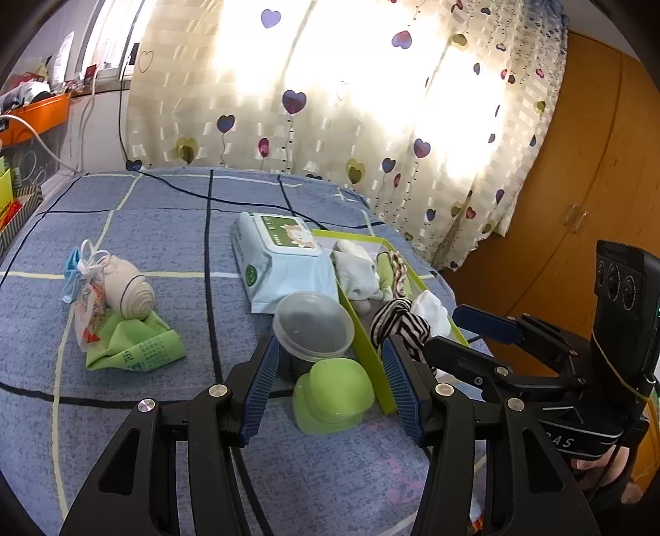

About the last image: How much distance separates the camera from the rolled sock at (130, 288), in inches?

7.0 in

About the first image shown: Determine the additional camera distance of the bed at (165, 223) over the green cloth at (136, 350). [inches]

6.6 in

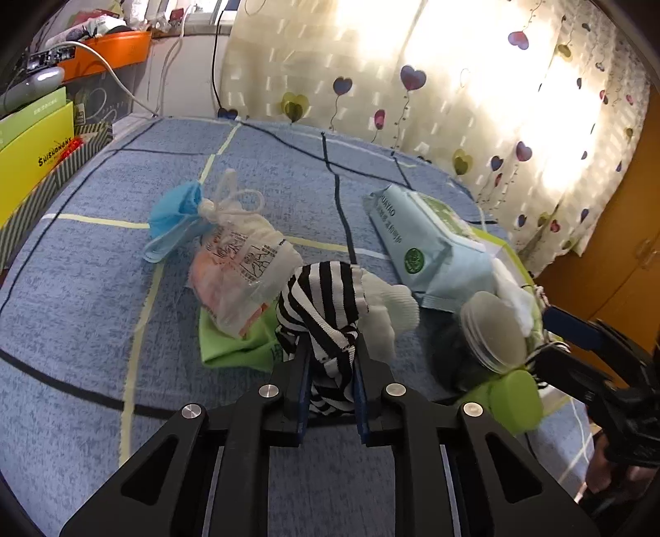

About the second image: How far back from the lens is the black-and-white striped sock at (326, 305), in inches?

4.4 in

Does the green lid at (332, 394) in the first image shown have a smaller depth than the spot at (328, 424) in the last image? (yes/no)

No

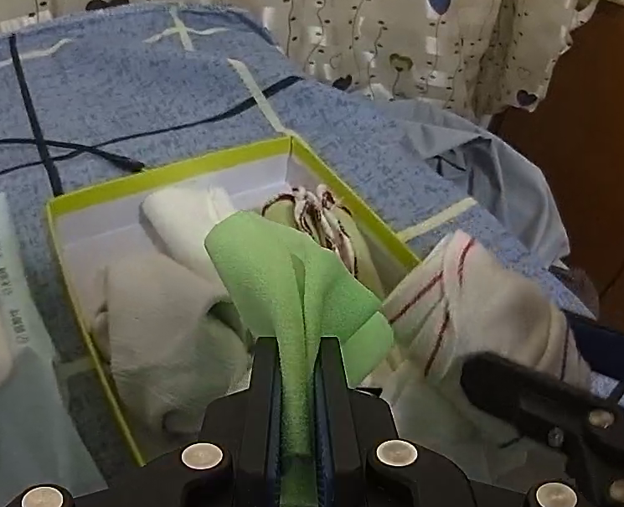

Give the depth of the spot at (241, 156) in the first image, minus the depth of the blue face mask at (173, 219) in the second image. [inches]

16.0 in

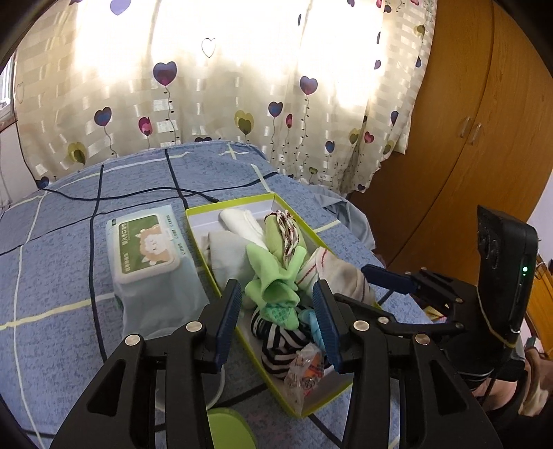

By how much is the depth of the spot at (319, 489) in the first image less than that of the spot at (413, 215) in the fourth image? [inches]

26.4 in

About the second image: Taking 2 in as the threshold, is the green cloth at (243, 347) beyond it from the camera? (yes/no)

Yes

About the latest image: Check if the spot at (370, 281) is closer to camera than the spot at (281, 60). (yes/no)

Yes

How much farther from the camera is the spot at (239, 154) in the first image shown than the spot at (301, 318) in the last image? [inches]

14.0 in

